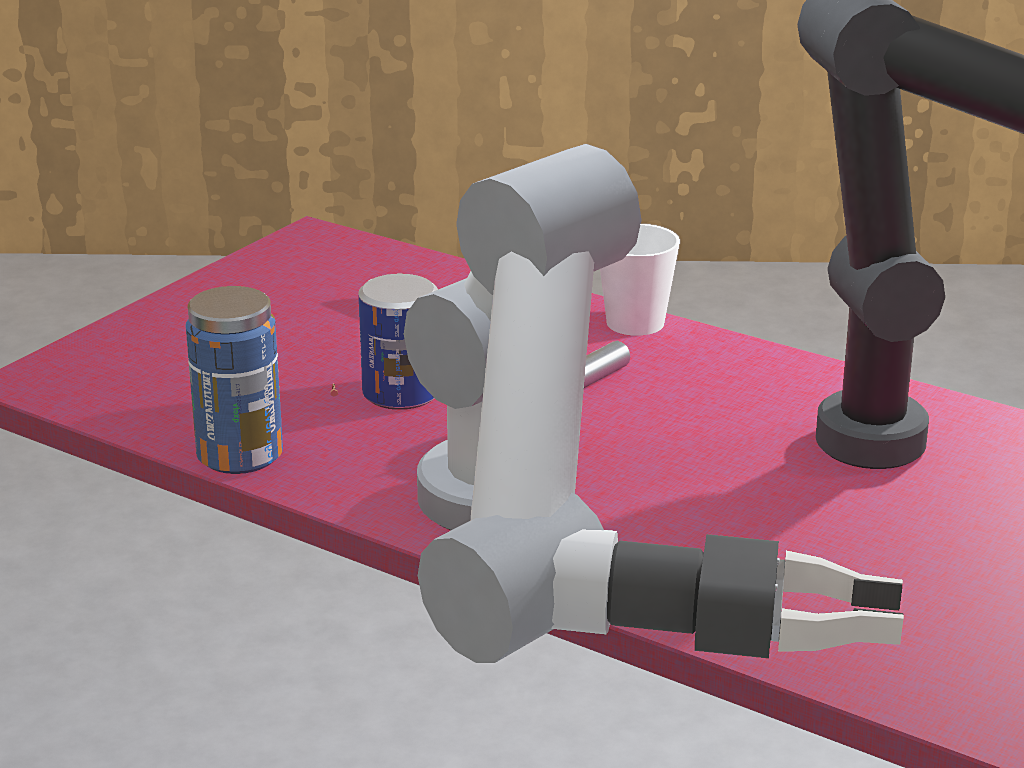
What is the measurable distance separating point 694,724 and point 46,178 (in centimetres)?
212.3

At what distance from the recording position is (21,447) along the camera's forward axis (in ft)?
11.68

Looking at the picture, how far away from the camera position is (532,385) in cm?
145.6

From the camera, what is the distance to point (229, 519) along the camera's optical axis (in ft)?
10.95

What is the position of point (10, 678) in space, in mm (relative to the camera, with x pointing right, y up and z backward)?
(-742, -436, -2932)

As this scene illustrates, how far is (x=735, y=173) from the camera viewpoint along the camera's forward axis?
4211 mm

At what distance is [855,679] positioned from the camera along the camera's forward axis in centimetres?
147.4

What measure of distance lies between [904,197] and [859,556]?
0.30m

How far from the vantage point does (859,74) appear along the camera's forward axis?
158.3cm

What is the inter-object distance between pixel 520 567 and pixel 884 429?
19.28 inches

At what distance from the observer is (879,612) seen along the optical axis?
1388mm

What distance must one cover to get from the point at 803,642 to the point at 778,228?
295.0 cm

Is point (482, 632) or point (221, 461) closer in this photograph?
point (482, 632)

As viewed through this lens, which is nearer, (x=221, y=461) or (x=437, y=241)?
(x=221, y=461)

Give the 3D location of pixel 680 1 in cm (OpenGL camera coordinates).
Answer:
(34.4, 78.1, -404.5)

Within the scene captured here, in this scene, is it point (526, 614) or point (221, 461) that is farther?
point (221, 461)

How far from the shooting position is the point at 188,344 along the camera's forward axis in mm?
1709

